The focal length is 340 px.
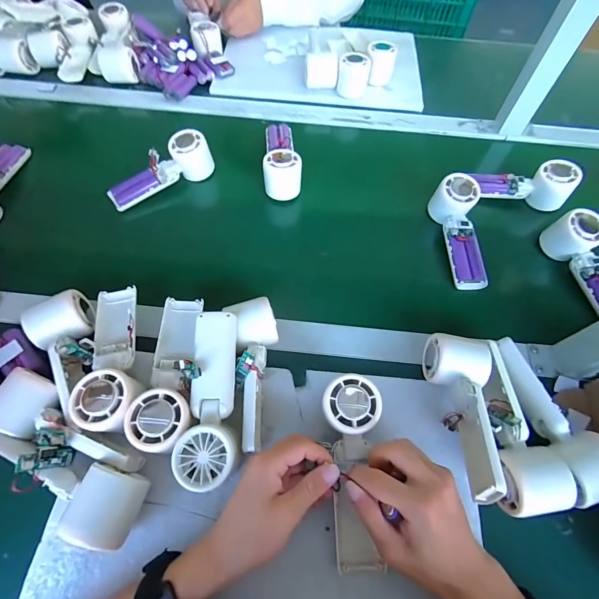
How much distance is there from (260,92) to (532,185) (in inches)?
19.83

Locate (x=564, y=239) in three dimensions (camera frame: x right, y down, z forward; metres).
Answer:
(0.361, -0.082, 0.466)

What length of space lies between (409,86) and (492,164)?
0.223 meters

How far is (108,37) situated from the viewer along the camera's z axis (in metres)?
0.694

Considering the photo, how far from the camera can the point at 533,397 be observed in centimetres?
36.7

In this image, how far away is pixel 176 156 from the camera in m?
0.527

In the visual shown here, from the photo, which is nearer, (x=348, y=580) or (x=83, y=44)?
(x=348, y=580)

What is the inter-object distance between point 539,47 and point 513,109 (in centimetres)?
8.6

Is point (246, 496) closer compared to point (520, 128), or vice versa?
point (246, 496)

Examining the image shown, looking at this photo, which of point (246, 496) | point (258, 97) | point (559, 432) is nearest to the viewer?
point (246, 496)

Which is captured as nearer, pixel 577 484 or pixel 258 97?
pixel 577 484

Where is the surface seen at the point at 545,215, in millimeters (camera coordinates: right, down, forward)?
(376, -129, 524)

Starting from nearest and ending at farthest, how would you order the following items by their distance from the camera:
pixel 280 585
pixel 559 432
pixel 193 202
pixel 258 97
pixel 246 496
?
pixel 246 496
pixel 280 585
pixel 559 432
pixel 193 202
pixel 258 97

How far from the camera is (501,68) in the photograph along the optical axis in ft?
2.382

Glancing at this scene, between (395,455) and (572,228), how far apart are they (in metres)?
0.398

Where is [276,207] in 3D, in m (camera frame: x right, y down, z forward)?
(-0.037, -0.149, 0.556)

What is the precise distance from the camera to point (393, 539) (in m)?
0.265

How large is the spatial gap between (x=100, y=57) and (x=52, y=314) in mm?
543

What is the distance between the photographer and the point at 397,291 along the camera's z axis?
1.738ft

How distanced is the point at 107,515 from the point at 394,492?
0.243 metres

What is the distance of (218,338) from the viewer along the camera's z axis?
355 mm

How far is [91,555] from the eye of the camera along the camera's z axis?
0.309 metres

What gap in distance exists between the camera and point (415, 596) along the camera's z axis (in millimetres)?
290
